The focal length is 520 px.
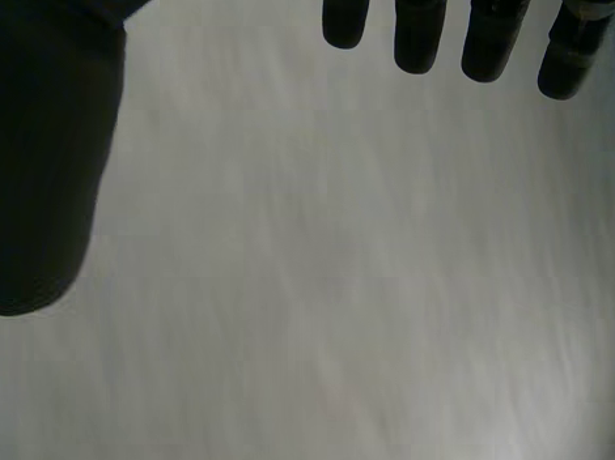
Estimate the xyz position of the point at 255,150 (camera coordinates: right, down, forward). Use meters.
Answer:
(-0.072, -0.110, 0.733)

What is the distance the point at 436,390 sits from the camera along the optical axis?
41.51 inches

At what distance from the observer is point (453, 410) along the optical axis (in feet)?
3.619

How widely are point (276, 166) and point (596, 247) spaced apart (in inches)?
38.48

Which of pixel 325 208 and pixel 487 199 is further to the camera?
pixel 487 199

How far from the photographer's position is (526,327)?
1.198 m

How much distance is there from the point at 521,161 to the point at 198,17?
722 millimetres

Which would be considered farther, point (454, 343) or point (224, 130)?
point (454, 343)

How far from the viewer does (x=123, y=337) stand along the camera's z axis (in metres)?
0.675

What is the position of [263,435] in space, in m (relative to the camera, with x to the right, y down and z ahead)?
(-0.071, 0.337, 0.829)

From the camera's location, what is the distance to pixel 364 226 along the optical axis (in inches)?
34.13

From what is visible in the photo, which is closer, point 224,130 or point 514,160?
point 224,130

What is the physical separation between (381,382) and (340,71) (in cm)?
56.1

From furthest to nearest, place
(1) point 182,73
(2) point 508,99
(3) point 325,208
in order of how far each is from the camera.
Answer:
(2) point 508,99 → (3) point 325,208 → (1) point 182,73

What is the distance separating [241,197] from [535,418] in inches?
41.68

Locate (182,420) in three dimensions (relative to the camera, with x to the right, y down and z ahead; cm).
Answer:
(-18.2, 27.8, 74.4)

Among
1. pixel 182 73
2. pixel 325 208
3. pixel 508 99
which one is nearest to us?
pixel 182 73

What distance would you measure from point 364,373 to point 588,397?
933 mm

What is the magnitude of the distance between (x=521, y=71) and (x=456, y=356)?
59.3 centimetres

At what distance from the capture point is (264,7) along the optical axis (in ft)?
2.305

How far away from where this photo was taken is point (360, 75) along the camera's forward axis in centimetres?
80.6

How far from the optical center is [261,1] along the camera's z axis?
2.290ft

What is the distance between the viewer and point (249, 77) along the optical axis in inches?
27.84
